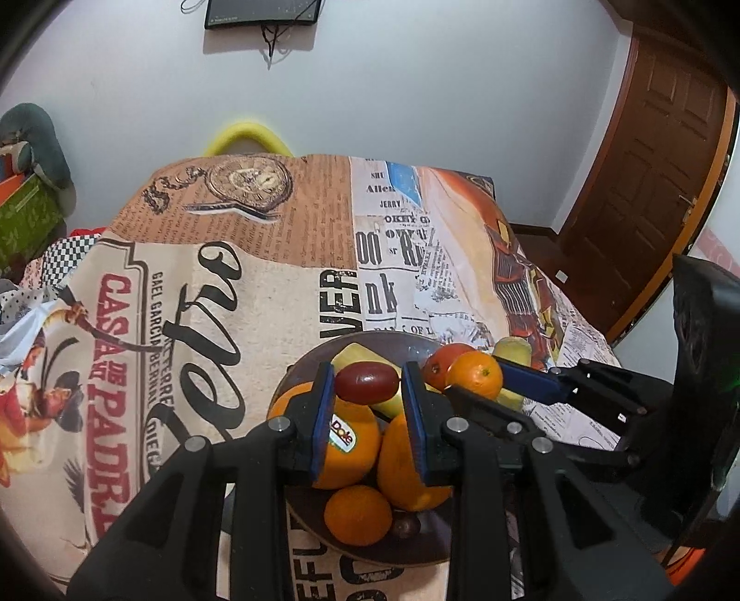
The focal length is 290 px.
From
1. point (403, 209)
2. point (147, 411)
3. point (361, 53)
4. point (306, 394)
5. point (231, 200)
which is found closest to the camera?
point (306, 394)

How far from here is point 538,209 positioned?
1.691 metres

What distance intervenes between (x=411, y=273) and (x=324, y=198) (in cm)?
16.6

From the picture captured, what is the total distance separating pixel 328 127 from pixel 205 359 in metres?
1.079

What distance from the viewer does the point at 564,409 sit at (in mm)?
219

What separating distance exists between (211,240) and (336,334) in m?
0.167

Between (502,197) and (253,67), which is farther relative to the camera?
(502,197)

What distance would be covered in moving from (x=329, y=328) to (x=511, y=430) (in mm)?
189

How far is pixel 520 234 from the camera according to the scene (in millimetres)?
1793

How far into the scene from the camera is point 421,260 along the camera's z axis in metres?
0.353

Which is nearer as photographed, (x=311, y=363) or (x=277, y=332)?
(x=311, y=363)

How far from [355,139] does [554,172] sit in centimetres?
135.7

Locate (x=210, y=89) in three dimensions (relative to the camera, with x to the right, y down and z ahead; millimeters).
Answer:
(-589, -761, 704)

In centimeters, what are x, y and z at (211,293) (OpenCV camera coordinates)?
(-14.2, -0.4, 22.4)

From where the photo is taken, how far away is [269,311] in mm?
254

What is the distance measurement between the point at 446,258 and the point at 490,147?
4.174 feet

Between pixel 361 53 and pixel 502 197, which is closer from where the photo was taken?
pixel 361 53

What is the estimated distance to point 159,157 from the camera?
0.798 meters

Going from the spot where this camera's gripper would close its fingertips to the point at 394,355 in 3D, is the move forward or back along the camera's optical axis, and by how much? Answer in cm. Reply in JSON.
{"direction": "forward", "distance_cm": 10.6}

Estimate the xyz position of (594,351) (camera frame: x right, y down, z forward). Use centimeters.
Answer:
(28.8, 7.0, 28.0)

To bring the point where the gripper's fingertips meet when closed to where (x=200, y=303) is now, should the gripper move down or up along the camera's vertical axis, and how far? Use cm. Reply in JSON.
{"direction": "up", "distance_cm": 2.9}

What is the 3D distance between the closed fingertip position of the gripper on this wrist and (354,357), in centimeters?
7.0

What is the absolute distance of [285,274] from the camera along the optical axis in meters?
0.288

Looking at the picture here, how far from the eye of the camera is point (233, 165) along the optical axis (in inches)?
13.87

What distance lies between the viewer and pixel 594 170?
1354 mm

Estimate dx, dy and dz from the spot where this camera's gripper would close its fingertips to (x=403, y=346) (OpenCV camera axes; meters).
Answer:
(0.029, 0.007, 0.114)

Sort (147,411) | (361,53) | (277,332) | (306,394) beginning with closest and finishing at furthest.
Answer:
(306,394), (147,411), (277,332), (361,53)
